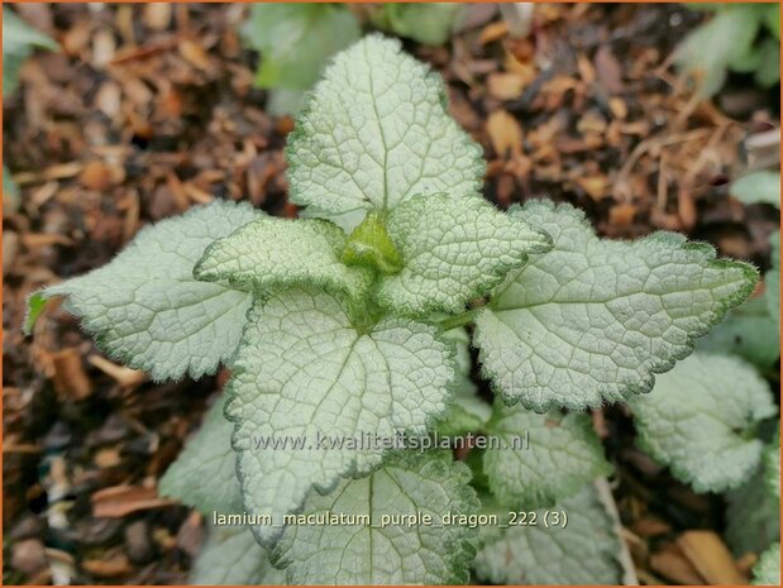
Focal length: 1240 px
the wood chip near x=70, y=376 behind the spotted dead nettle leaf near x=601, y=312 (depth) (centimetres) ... 7.2
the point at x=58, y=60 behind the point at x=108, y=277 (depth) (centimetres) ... 10.2
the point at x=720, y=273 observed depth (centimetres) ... 18.5
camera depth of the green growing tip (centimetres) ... 19.6
